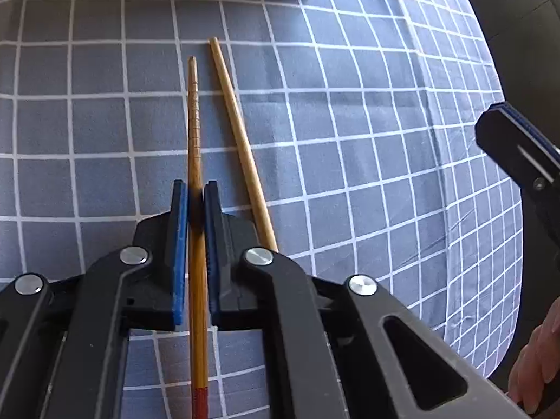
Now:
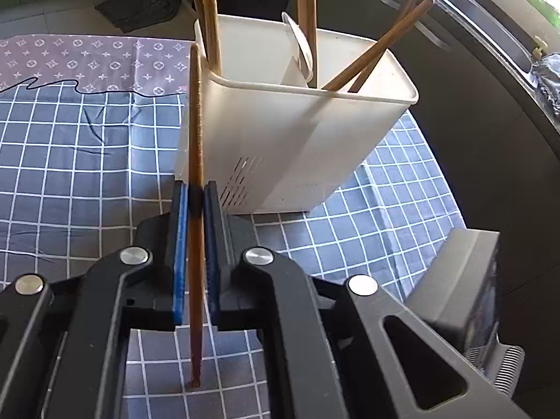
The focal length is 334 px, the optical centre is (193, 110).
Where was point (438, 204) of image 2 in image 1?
[472, 46]
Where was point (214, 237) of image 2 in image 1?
on the gripper
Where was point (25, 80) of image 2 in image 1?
out of view
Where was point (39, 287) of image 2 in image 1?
on the gripper
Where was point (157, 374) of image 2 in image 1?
[41, 241]
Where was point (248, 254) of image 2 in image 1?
on the gripper
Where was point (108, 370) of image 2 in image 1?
on the gripper
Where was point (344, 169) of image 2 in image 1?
out of view
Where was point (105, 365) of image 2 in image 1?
on the gripper
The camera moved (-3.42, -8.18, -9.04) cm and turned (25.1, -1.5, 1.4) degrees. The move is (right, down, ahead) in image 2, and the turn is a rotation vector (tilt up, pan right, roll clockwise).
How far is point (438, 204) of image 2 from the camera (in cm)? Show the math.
In image 1: (472, 46)
Lens distortion: too large to triangulate
Depth ≈ 31.8 cm
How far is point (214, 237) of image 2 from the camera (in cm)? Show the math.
In image 1: it moves with the camera, so can't triangulate
Depth ≈ 8.7 cm
